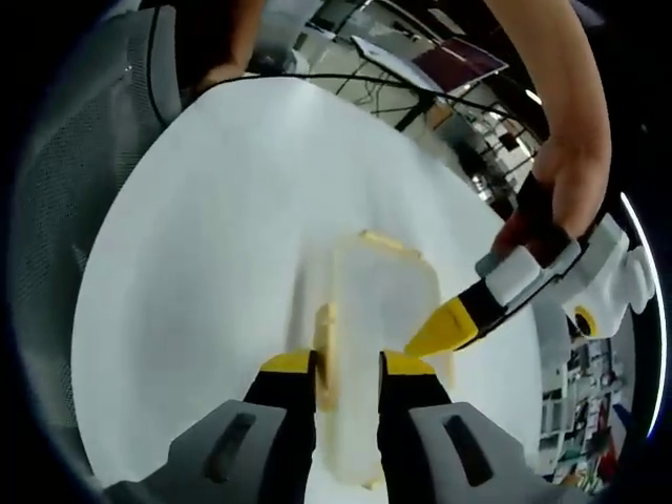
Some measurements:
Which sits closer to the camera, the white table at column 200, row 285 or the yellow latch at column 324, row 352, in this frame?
Depth-wise, of the white table at column 200, row 285 and the yellow latch at column 324, row 352, the nearer is the yellow latch.
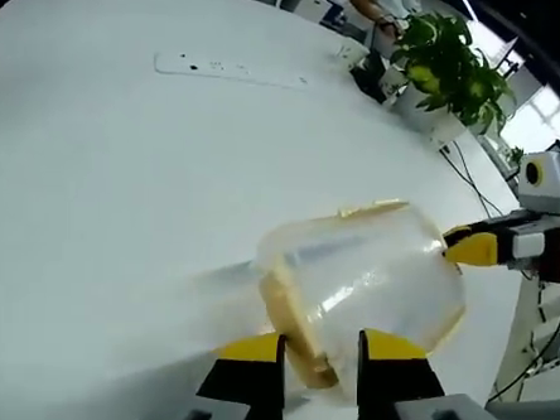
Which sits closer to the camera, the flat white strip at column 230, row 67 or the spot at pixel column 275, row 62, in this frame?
Depth-wise, of the flat white strip at column 230, row 67 and the spot at pixel column 275, row 62, the nearer is the flat white strip at column 230, row 67.
